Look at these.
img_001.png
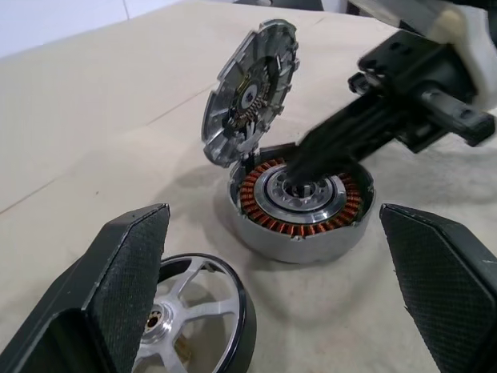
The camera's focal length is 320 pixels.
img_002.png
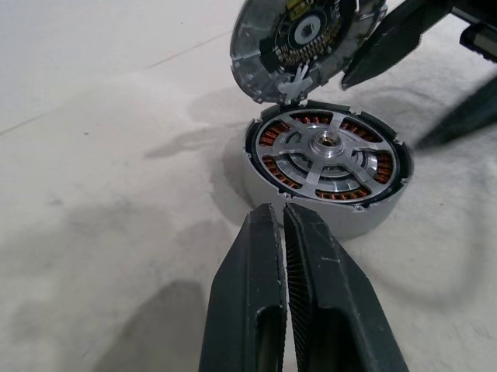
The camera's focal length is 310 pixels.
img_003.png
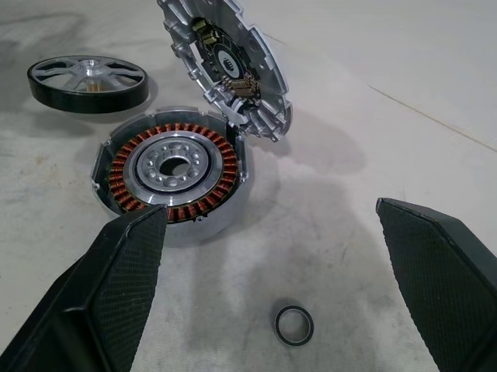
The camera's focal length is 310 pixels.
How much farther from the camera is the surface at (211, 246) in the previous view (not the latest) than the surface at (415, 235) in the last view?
0.072 metres
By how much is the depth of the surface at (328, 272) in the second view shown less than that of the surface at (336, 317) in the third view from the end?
0.085 metres
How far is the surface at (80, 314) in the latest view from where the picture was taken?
approx. 0.055 metres
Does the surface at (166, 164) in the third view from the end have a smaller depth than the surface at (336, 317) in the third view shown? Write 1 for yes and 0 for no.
0
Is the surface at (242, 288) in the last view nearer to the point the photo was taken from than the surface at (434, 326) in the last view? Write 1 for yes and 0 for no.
0
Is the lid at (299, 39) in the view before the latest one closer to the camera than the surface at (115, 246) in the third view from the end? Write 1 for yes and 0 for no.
0
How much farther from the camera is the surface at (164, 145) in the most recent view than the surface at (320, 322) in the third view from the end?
0.039 metres
